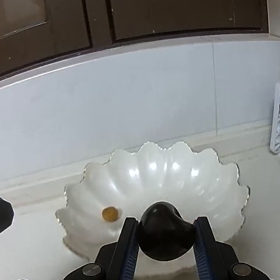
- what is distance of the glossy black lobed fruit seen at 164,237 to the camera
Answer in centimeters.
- Close to 11 centimeters.
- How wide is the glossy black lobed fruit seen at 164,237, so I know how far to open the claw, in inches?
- Roughly 1 inch.
